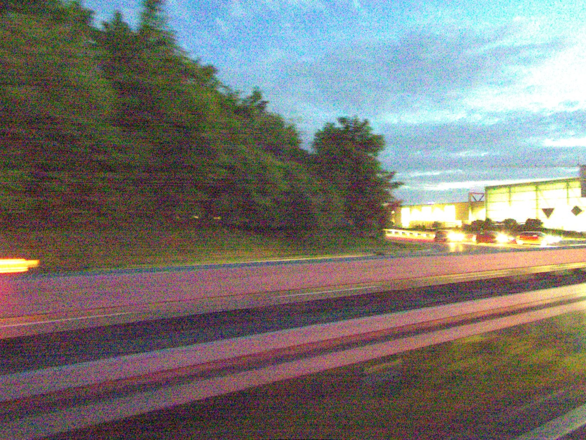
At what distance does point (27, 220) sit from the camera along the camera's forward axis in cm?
1663

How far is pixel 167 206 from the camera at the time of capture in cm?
1963

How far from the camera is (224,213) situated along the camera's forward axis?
21.1m

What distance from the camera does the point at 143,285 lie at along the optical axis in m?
10.3

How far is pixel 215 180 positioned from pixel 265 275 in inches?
353

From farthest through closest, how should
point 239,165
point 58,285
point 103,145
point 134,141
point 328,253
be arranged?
point 328,253 → point 239,165 → point 134,141 → point 103,145 → point 58,285

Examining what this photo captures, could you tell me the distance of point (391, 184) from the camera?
30607 mm

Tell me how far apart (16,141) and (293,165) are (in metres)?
15.6

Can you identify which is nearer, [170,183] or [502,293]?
[502,293]

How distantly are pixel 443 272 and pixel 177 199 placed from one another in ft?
57.5

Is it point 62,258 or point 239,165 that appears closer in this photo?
point 62,258

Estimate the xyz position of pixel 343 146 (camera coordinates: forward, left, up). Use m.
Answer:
(28.49, -4.03, 5.57)

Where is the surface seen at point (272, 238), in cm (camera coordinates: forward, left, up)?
(2229, 125, -112)

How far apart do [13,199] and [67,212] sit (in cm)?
202

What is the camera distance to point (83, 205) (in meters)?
17.1

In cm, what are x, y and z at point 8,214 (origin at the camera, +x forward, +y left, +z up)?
(1610, 1241, 23)

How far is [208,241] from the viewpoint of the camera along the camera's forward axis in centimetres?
1950

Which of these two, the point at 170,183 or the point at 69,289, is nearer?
the point at 69,289

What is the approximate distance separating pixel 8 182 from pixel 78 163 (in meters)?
2.61

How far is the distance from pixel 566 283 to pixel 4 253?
946cm

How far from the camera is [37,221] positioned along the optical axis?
54.9 feet

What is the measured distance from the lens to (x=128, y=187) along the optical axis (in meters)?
18.2

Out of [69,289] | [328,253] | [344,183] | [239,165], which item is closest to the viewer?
[69,289]
